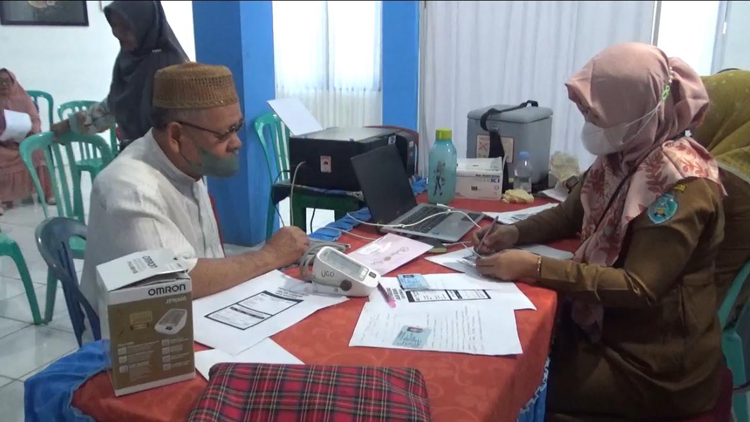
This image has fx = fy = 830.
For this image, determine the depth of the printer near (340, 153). 216 cm
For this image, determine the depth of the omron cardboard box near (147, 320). 118 cm
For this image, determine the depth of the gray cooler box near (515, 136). 223 cm
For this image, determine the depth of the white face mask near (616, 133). 154 cm
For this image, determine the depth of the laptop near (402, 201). 197 cm
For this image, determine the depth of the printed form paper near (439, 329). 137 cm
